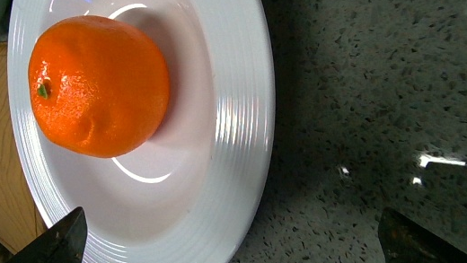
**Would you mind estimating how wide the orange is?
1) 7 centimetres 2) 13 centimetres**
1

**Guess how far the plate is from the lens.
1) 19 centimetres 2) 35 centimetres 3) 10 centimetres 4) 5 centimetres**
1

